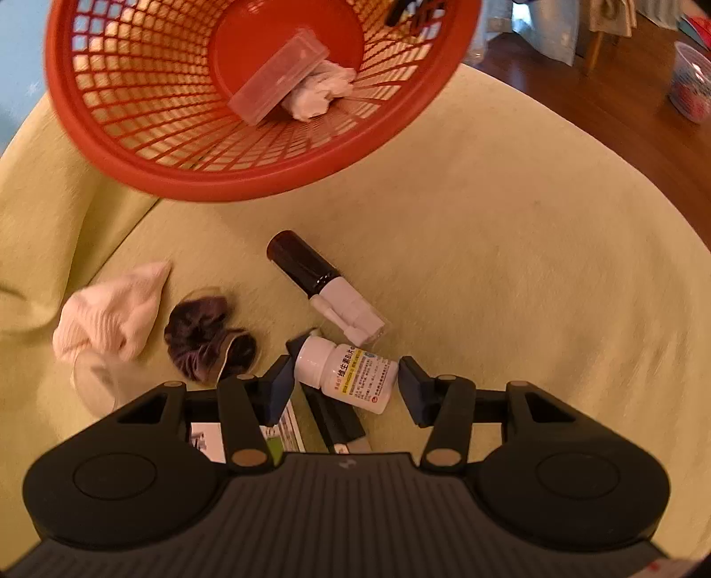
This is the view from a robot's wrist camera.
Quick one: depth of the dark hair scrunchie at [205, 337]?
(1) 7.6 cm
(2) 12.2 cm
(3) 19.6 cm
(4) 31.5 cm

3

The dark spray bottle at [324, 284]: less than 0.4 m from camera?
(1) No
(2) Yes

2

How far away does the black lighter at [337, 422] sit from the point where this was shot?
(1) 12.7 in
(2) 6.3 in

2

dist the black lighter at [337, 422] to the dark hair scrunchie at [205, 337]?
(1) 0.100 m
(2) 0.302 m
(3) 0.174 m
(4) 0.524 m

1

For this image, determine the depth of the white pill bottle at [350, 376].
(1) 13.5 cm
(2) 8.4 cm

1

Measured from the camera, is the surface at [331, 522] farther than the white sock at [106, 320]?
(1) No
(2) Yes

1

